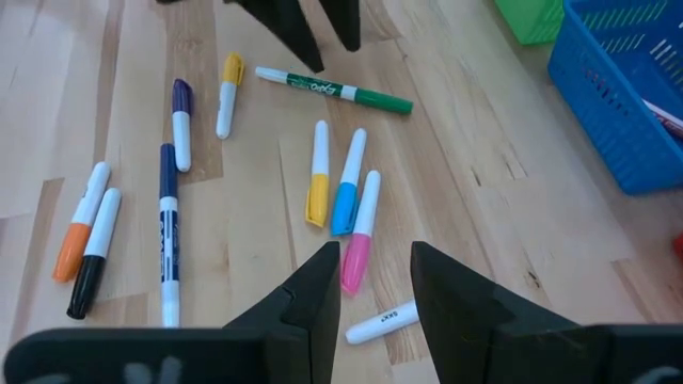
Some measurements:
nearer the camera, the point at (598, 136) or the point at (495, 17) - the point at (598, 136)
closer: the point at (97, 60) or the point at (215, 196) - the point at (215, 196)
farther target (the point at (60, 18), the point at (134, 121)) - the point at (60, 18)
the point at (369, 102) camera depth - 10.9 in
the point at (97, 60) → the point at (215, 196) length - 7.6 in
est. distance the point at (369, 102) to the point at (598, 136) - 6.8 in
